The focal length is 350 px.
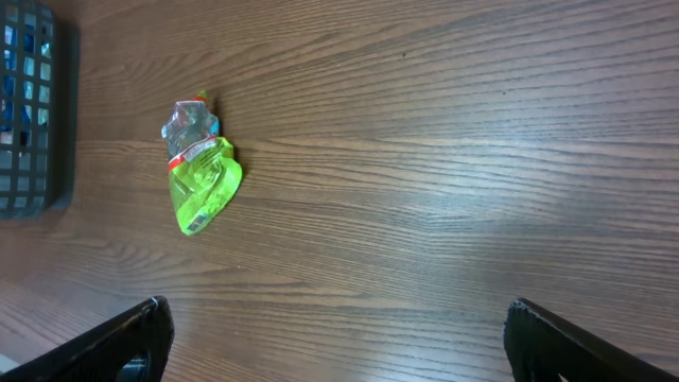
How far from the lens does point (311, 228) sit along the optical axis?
0.393 meters

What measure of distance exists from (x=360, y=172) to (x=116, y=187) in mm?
415

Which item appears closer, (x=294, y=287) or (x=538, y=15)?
(x=538, y=15)

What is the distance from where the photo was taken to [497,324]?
1.015ft

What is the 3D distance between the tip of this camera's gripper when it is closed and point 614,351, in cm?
6.1

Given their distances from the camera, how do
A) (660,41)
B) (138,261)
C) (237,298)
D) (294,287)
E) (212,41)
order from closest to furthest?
(660,41)
(294,287)
(237,298)
(212,41)
(138,261)

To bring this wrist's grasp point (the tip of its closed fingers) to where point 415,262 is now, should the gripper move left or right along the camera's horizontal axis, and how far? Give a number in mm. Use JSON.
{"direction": "right", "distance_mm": 79}

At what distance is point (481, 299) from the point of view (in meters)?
0.316

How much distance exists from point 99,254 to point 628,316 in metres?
0.684

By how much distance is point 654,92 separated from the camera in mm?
267

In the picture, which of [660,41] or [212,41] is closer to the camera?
[660,41]

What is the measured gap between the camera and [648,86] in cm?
26.9

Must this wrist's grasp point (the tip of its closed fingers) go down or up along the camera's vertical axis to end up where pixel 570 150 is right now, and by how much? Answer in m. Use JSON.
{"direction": "up", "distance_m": 0.068}

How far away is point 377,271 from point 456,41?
0.241 m

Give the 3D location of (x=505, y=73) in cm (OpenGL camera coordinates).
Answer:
(15.4, 10.5, -31.2)

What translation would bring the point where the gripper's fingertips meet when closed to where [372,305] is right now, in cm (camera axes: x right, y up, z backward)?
(3.8, -8.6, -26.5)

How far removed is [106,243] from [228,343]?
0.280 meters

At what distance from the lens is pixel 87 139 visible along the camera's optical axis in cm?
58.1

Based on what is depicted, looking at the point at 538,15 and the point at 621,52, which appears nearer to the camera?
the point at 621,52

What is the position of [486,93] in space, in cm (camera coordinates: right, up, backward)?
(14.0, 8.9, -31.9)

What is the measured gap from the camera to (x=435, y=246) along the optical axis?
0.335 metres

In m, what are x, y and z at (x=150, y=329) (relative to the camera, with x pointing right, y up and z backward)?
(-0.046, -0.035, -0.085)

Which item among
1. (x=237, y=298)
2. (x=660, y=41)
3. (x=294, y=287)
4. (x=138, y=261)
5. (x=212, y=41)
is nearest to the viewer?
(x=660, y=41)

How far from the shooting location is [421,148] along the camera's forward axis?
1.124 ft

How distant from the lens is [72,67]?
58.7cm

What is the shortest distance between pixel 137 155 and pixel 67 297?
29.9 centimetres

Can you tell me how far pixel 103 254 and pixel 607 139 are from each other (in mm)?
675
